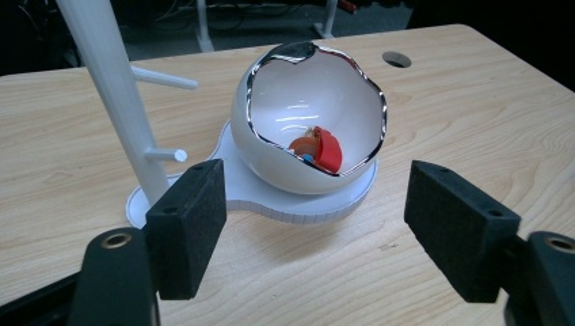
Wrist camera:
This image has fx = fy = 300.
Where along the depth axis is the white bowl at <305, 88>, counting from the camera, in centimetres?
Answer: ~29.3 centimetres
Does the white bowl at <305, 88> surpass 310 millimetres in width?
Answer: No
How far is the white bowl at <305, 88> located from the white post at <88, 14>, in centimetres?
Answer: ~19.4 centimetres
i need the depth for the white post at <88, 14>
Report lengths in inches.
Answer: ~5.2 inches
